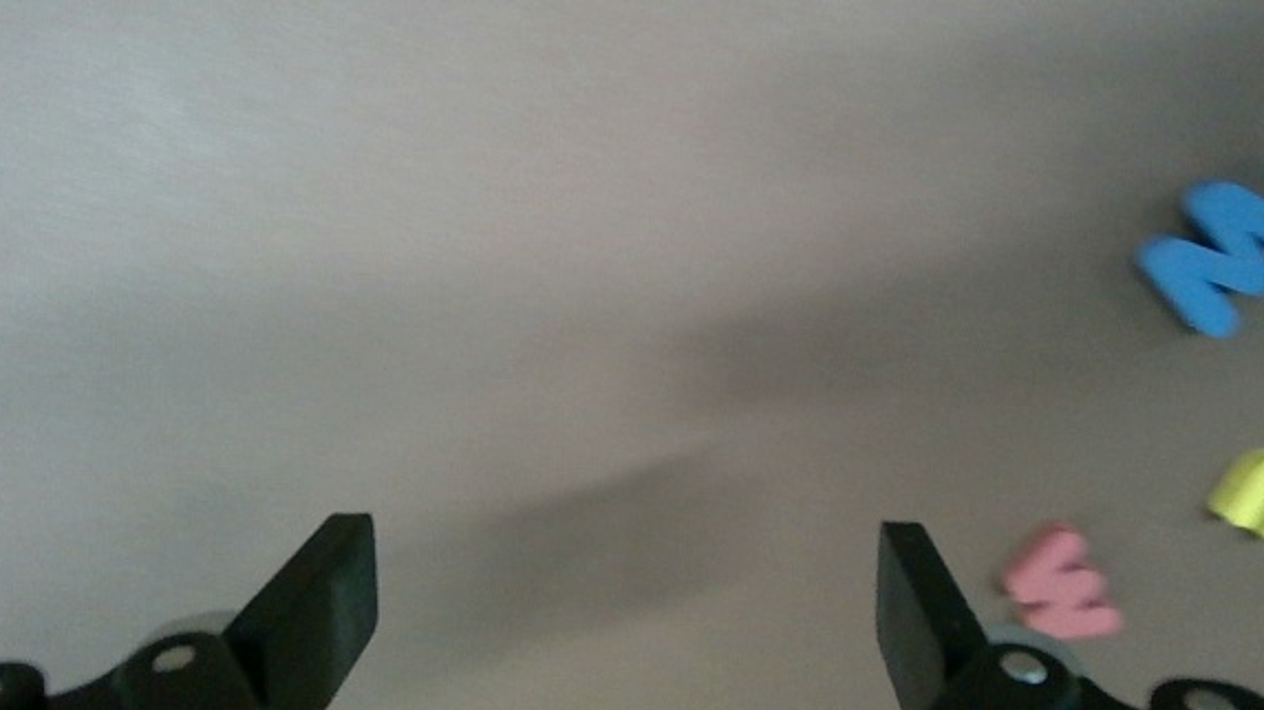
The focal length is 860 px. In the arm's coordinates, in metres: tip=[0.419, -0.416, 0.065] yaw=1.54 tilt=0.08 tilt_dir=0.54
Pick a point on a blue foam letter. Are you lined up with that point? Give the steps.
Blue foam letter: at (1232, 217)
Going straight down, the gripper lands at: (633, 420)
Gap right in the image ≈ 0.162 m
Gap up in the image ≈ 0.054 m
Image right, in the arm's axes = (cos(yaw), sin(yaw)) = (cos(1.54), sin(1.54)) = (0.031, 1.000)
Image up, in the arm's axes = (-sin(yaw), cos(yaw)) = (-1.000, 0.031)
Move = gap right × image right + gap up × image up = 0.162 × (0.031, 1.000) + 0.054 × (-1.000, 0.031) = (-0.049, 0.164) m
Goal = tip + move = (0.419, -0.416) + (-0.049, 0.164) = (0.370, -0.252) m
Distance to move = √((-0.049)² + 0.164²) = 0.171 m
Lined up (within 0.02 m)? 0.171 ≥ 0.02, so no
